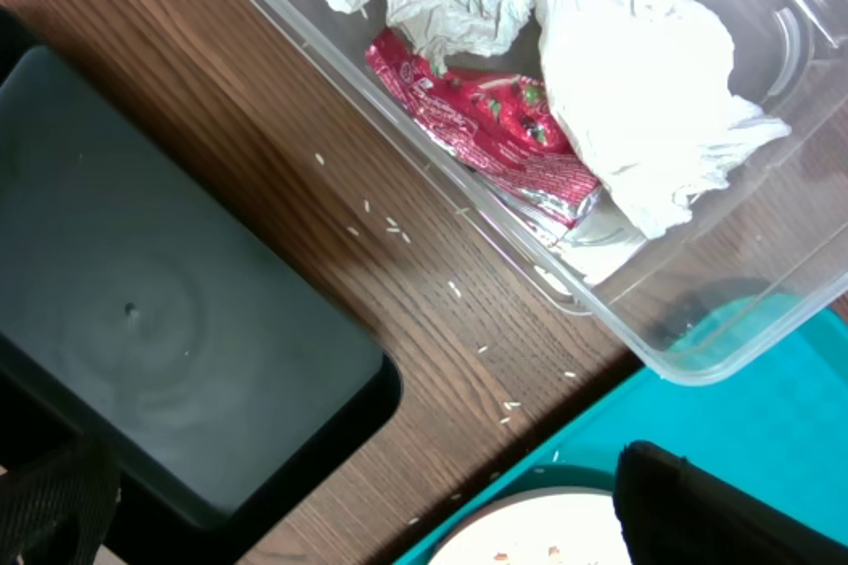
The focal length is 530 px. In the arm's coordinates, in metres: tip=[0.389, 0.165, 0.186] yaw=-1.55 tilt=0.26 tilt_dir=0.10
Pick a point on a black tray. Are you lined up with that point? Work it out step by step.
Black tray: at (18, 417)
Spot straight below the gripper: (373, 270)
Offset right in the image ~ -0.205 m
Offset up in the image ~ -0.089 m
Image right, in the arm's axes = (cos(yaw), sin(yaw)) = (cos(-1.55), sin(-1.55)) = (0.021, -1.000)
Image up, in the arm's axes = (-sin(yaw), cos(yaw)) = (1.000, 0.021)
Move = offset right * image right + offset up * image up = -0.205 * (0.021, -1.000) + (-0.089) * (1.000, 0.021) = (-0.093, 0.203) m
Target = tip + move = (0.389, 0.165) + (-0.093, 0.203) = (0.296, 0.368) m
Length of the move = sqrt((-0.093)**2 + 0.203**2) = 0.223 m
Lined up (within 0.02 m)? 0.223 >= 0.02, so no
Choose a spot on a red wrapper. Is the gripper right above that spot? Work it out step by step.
Red wrapper: at (480, 111)
Spot straight below the gripper: (373, 270)
Offset right in the image ~ 0.048 m
Offset up in the image ~ 0.079 m
Image right, in the arm's axes = (cos(yaw), sin(yaw)) = (cos(-1.55), sin(-1.55)) = (0.021, -1.000)
Image up, in the arm's axes = (-sin(yaw), cos(yaw)) = (1.000, 0.021)
Move = offset right * image right + offset up * image up = 0.048 * (0.021, -1.000) + 0.079 * (1.000, 0.021) = (0.080, -0.046) m
Target = tip + move = (0.389, 0.165) + (0.080, -0.046) = (0.469, 0.119) m
Length of the move = sqrt(0.080**2 + (-0.046)**2) = 0.092 m
Lined up (within 0.02 m)? 0.092 >= 0.02, so no
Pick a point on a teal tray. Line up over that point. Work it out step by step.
Teal tray: at (776, 428)
Spot straight below the gripper: (373, 270)
Offset right in the image ~ 0.227 m
Offset up in the image ~ -0.087 m
Image right, in the arm's axes = (cos(yaw), sin(yaw)) = (cos(-1.55), sin(-1.55)) = (0.021, -1.000)
Image up, in the arm's axes = (-sin(yaw), cos(yaw)) = (1.000, 0.021)
Move = offset right * image right + offset up * image up = 0.227 * (0.021, -1.000) + (-0.087) * (1.000, 0.021) = (-0.082, -0.229) m
Target = tip + move = (0.389, 0.165) + (-0.082, -0.229) = (0.307, -0.064) m
Length of the move = sqrt((-0.082)**2 + (-0.229)**2) = 0.243 m
Lined up to begin with (within 0.02 m)? 0.243 >= 0.02, so no
